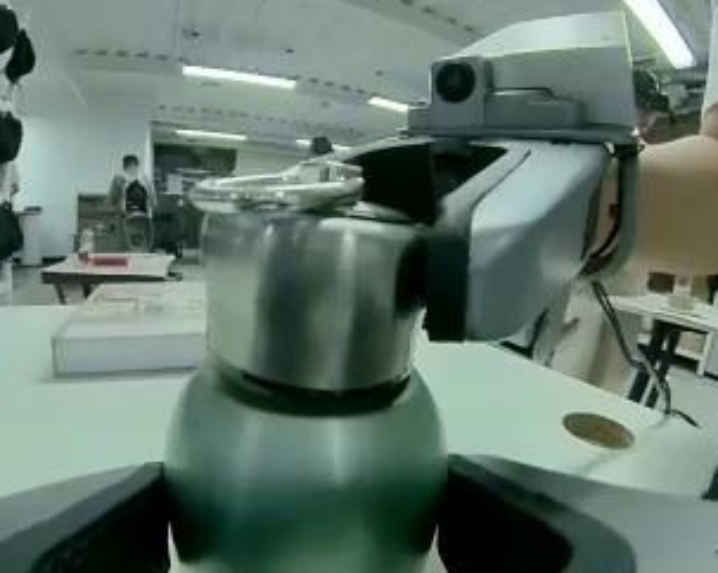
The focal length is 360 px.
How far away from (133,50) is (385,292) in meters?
4.496

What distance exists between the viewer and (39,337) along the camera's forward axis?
31.3 centimetres

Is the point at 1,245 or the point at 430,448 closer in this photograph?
the point at 430,448

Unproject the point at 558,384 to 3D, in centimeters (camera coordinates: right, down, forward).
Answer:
(20.3, 9.7, 34.2)

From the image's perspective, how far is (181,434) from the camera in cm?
7.9

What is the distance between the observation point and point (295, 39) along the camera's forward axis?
3.121m

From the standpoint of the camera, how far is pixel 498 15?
8.670ft

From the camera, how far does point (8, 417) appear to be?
169 mm

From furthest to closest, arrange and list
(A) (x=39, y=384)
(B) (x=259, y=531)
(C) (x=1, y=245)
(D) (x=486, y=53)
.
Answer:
(C) (x=1, y=245) > (A) (x=39, y=384) > (D) (x=486, y=53) > (B) (x=259, y=531)

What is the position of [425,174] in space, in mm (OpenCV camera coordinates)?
(29, -47, 149)

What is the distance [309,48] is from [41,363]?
4.004m

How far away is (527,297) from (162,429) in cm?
22.7

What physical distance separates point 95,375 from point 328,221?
0.985ft

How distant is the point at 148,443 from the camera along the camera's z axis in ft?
0.606

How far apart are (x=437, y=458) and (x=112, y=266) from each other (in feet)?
6.577

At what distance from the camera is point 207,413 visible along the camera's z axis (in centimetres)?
7.6

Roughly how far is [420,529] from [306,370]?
0.057m

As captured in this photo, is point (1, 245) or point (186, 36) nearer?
point (1, 245)

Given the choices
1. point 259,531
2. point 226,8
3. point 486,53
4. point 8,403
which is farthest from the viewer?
point 226,8

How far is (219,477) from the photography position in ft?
0.233

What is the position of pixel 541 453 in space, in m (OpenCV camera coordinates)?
(0.126, 0.111, 0.222)

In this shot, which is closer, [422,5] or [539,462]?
[539,462]

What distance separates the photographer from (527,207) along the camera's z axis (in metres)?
0.069
